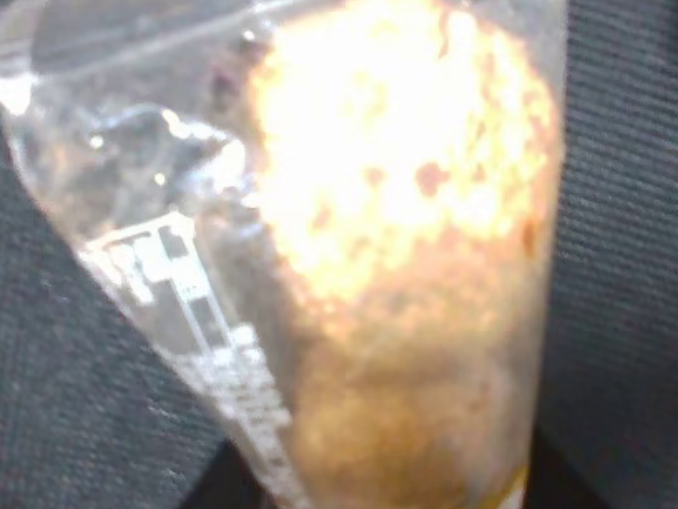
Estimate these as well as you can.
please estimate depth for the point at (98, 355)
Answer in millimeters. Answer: 175 millimeters
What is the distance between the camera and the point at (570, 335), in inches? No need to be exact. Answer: 7 inches
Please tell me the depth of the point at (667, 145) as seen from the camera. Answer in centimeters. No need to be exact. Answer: 16 centimeters
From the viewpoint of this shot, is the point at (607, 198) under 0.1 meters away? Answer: No
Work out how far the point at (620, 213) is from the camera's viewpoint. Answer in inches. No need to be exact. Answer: 6 inches
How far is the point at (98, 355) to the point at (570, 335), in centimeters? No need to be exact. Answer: 8 centimeters
